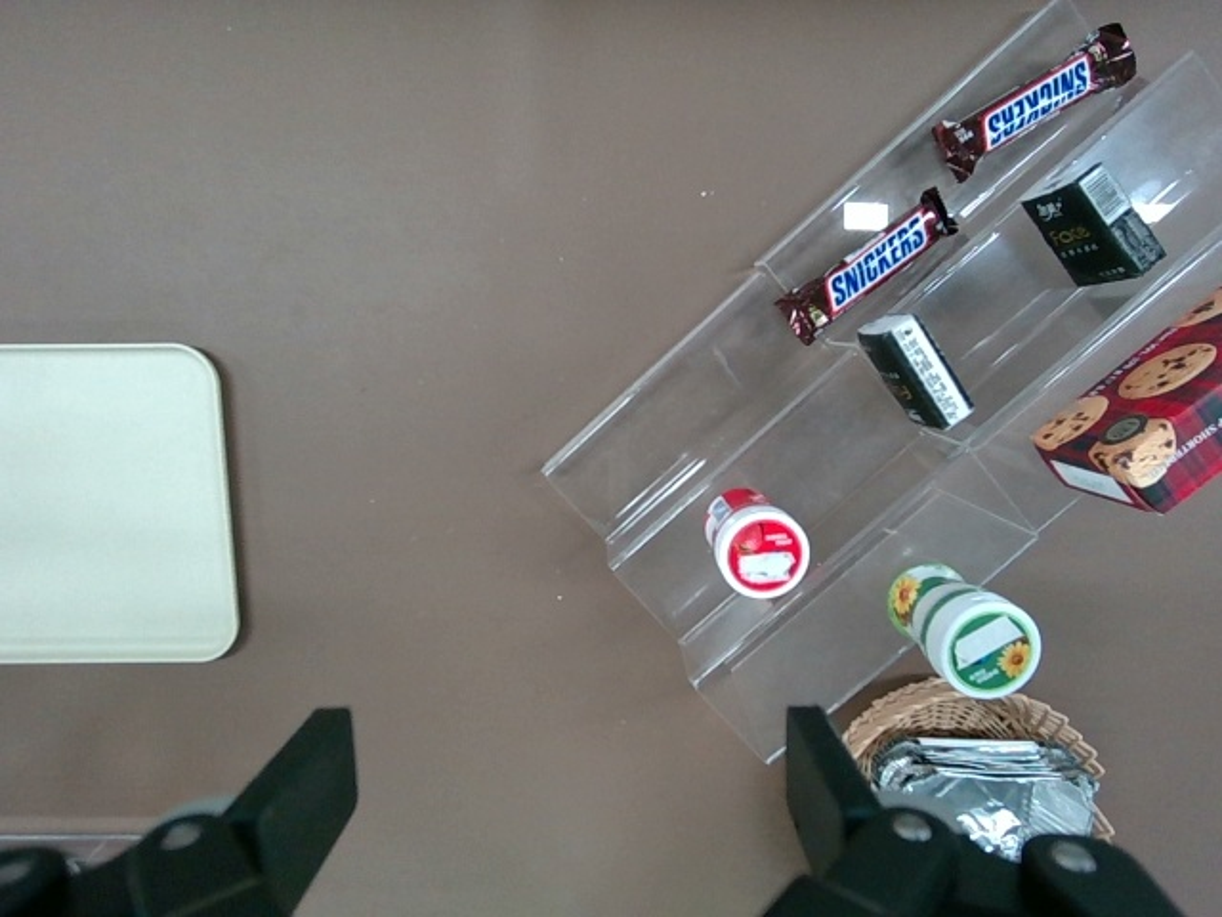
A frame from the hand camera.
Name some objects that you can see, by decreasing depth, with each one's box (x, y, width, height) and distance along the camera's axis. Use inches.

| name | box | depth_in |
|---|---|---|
| round wicker basket | [844, 678, 271, 164] | 24.3 |
| chocolate candy bar | [775, 187, 184, 159] | 20.3 |
| chocolate candy bar | [857, 315, 117, 115] | 17.0 |
| white red-lidded container | [705, 487, 105, 113] | 16.0 |
| white green-lidded container | [888, 564, 155, 135] | 14.9 |

